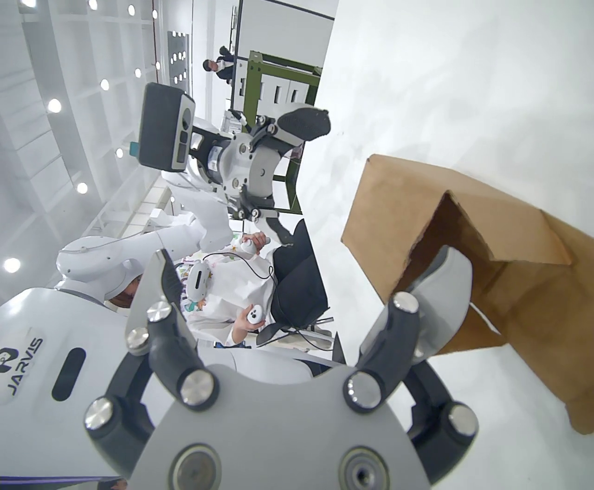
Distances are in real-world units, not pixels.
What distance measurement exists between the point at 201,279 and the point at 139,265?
38.6 cm

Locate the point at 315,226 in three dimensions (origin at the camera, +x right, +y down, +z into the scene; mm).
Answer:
(42, -8, 517)

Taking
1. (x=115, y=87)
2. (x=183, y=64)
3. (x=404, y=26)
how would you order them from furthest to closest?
1. (x=183, y=64)
2. (x=115, y=87)
3. (x=404, y=26)

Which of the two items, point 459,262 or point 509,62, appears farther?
point 509,62

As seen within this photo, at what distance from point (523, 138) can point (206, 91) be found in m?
6.163

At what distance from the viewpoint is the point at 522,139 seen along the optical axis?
133 mm

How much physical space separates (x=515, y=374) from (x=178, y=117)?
0.301 meters

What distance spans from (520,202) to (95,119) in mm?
5878

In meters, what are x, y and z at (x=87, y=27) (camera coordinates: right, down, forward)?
(-3.532, -3.363, 3.208)

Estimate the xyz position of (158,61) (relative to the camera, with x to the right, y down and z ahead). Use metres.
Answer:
(-3.255, -3.901, 4.898)

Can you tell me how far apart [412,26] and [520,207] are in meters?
0.238

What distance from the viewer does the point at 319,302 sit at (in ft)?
2.489

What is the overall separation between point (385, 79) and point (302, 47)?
3.913 feet

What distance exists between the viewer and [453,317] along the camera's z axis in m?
0.075

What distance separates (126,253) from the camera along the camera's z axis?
1.515ft

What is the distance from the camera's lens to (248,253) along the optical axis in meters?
0.968

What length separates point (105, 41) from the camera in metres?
3.617

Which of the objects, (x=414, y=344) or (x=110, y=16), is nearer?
(x=414, y=344)

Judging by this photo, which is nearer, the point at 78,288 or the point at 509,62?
the point at 509,62

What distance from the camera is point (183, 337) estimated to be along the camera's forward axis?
2.73 inches

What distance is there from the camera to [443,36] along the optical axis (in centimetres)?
19.1

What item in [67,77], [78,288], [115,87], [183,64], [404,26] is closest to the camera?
[404,26]

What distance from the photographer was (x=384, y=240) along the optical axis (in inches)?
5.66
